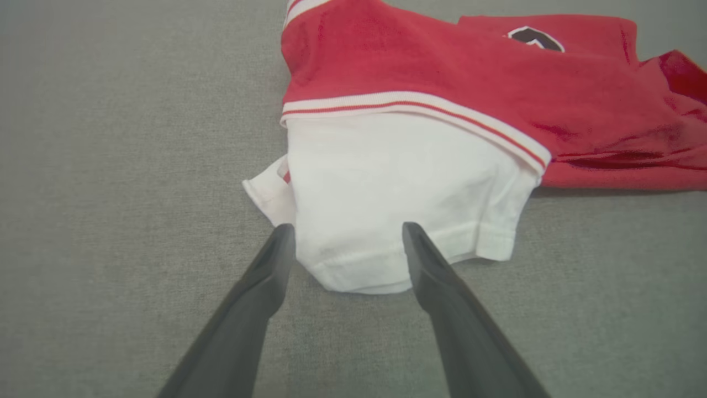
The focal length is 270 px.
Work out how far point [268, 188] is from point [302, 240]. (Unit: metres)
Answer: 0.045
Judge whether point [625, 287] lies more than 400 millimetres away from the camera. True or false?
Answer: False
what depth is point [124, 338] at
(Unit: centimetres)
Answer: 13.1
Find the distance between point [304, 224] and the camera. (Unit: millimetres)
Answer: 126
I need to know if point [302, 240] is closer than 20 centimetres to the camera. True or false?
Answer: True
